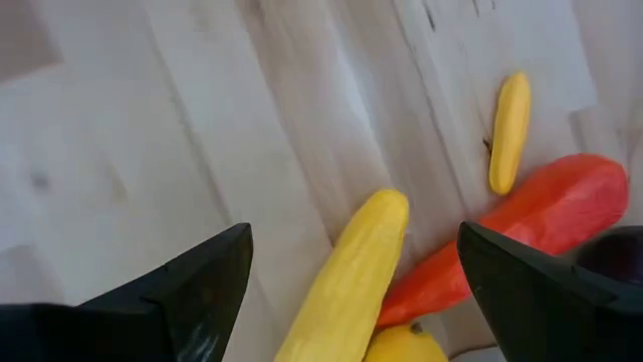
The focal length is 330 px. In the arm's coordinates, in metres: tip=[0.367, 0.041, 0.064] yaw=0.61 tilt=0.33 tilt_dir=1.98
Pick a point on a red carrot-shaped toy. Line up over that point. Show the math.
Red carrot-shaped toy: pixel (522, 226)
Spot straight below the gripper: (335, 213)
Gap right in the picture ≈ 0.092 m
Gap up in the picture ≈ -0.005 m
Picture right, in the arm's axes = (cos(yaw), sin(yaw)) = (cos(0.61), sin(0.61)) = (0.820, 0.573)
Picture up, in the arm's axes = (-sin(yaw), cos(yaw)) = (-0.573, 0.820)
Move = gap right × picture right + gap up × picture up = 0.092 × (0.820, 0.573) + (-0.005) × (-0.573, 0.820) = (0.078, 0.049) m
New position = tip + move = (0.367, 0.041) + (0.078, 0.049) = (0.445, 0.090) m
Length of the move = √(0.078² + 0.049²) = 0.092 m
Lined up already (within 0.02 m)? 0.092 ≥ 0.02, so no
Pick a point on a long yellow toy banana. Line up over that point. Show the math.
Long yellow toy banana: pixel (354, 269)
Spot straight below the gripper: (335, 213)
Gap right in the picture ≈ 0.007 m
Gap up in the picture ≈ -0.023 m
Picture right, in the arm's axes = (cos(yaw), sin(yaw)) = (cos(0.61), sin(0.61)) = (0.820, 0.573)
Picture up, in the arm's axes = (-sin(yaw), cos(yaw)) = (-0.573, 0.820)
Move = gap right × picture right + gap up × picture up = 0.007 × (0.820, 0.573) + (-0.023) × (-0.573, 0.820) = (0.019, -0.015) m
New position = tip + move = (0.367, 0.041) + (0.019, -0.015) = (0.386, 0.026) m
Length of the move = √(0.019² + (-0.015)²) = 0.024 m
Lined up already (within 0.02 m)? 0.024 ≥ 0.02, so no
